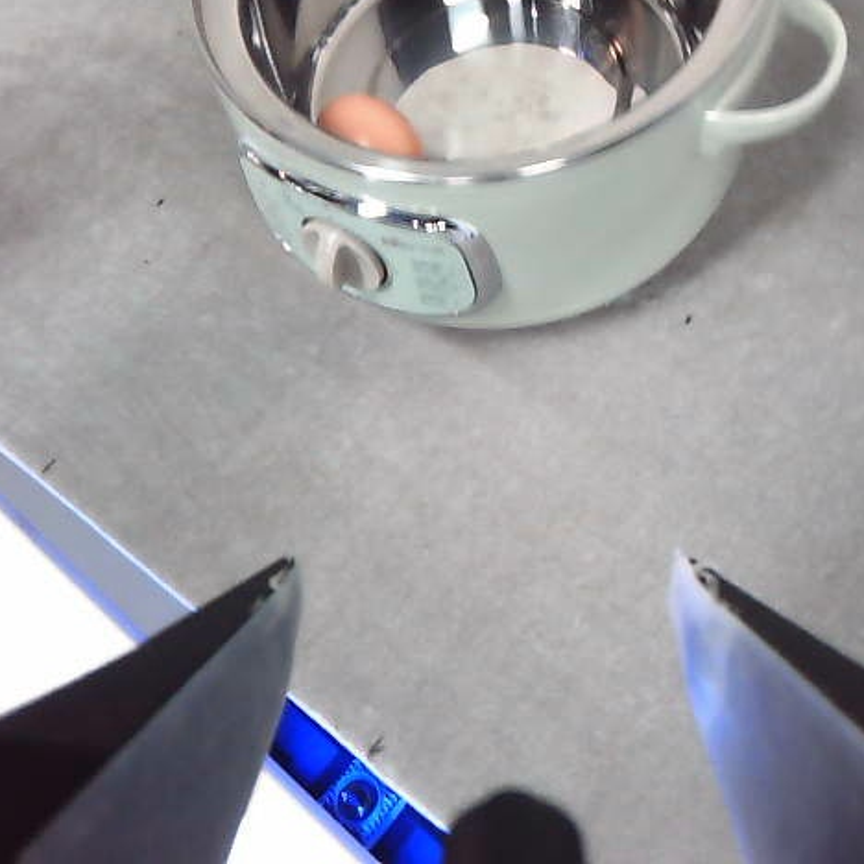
Which half of the photo would you search to find the pot handle at [802, 6], right or left?

right

If a robot used the pot handle at [802, 6]'s position as its estimate of where the egg at [362, 120] is, which way would that estimate be off in the image, right or left?

right

